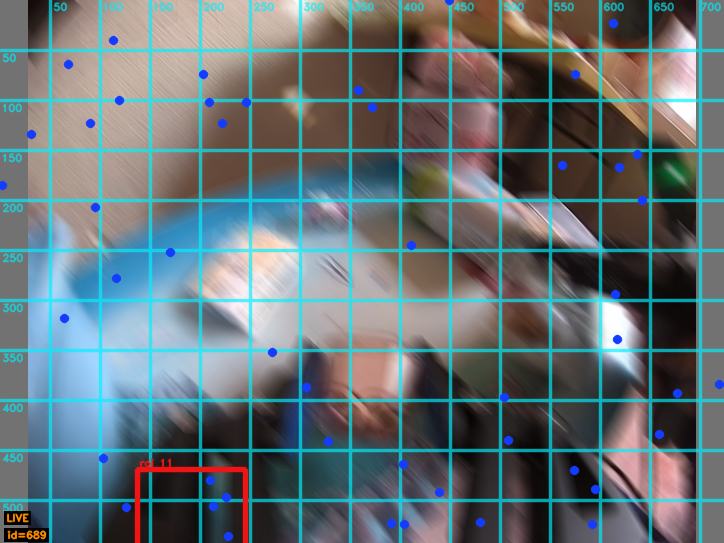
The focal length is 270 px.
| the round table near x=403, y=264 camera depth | 18.8 cm |
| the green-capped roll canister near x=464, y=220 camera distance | 17.1 cm |
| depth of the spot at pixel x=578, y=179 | 90.7 cm |
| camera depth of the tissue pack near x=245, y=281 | 14.6 cm |
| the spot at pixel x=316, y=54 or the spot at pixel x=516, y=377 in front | The spot at pixel x=516, y=377 |
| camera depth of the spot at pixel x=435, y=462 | 10.3 cm |
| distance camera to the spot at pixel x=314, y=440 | 11.0 cm |
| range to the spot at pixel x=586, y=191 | 89.3 cm |
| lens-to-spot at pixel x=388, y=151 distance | 83.6 cm |
